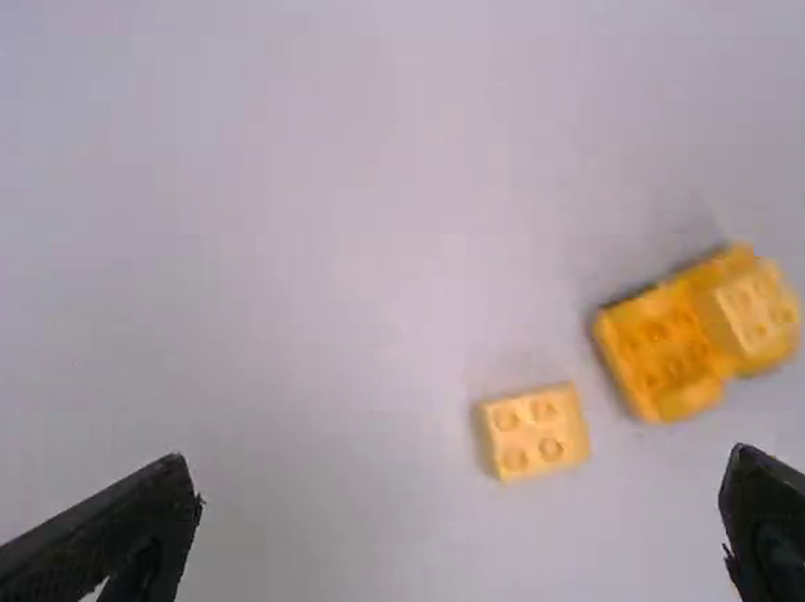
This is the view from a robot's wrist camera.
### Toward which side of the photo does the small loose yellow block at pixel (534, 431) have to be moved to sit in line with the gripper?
Left

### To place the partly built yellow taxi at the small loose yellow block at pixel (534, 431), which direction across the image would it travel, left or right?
Left

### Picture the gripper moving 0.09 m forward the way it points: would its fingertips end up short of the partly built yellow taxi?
Yes

